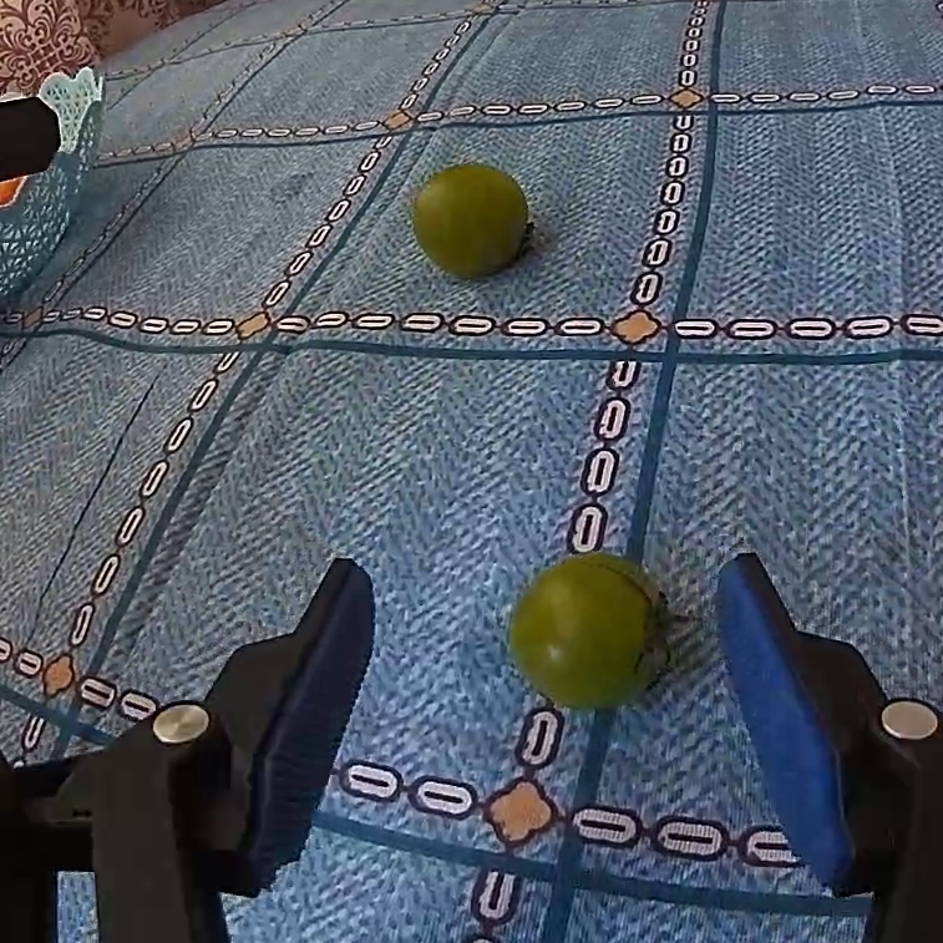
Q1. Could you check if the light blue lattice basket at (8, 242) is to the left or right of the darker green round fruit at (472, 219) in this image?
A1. left

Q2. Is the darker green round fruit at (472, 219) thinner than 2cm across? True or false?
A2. False

